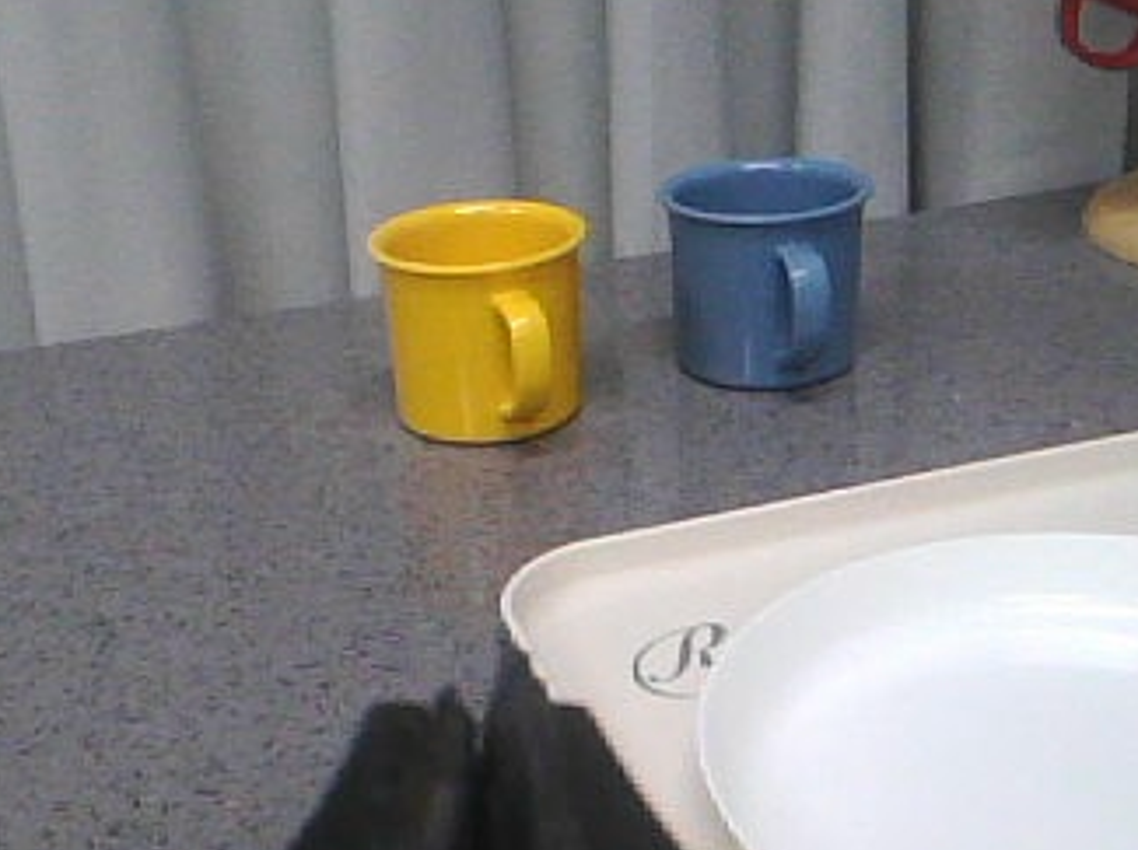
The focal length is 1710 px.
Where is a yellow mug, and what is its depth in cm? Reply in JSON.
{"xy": [477, 271], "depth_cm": 57.6}
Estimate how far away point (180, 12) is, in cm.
71.4
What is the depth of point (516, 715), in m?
0.117
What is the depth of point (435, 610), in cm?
50.3
